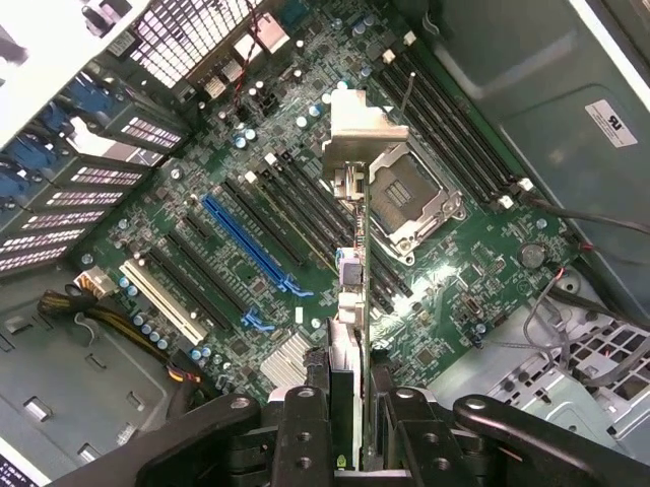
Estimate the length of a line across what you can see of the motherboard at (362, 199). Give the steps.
Real span: about 30.5 cm
Edges: (196, 361), (466, 99)
Span in the image = sqrt((466 - 196)^2 + (361 - 99)^2) = 376 px
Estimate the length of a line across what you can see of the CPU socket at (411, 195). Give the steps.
Real span: about 6.9 cm
Edges: (375, 227), (441, 171)
Span in the image = sqrt((441 - 375)^2 + (227 - 171)^2) = 87 px
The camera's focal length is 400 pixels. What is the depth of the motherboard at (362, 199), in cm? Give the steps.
Depth = focal length * real span / span in the image = 400 * 30.5 / 376 = 32.4 cm
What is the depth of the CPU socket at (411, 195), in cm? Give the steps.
Depth = focal length * real span / span in the image = 400 * 6.9 / 87 = 31.7 cm
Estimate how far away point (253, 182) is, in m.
0.30
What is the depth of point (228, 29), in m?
0.26
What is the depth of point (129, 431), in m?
0.25
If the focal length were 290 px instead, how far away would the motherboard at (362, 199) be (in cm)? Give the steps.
Depth = focal length * real span / span in the image = 290 * 30.5 / 376 = 23.5 cm
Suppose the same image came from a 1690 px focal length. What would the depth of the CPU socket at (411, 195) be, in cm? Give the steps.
Depth = focal length * real span / span in the image = 1690 * 6.9 / 87 = 134.0 cm
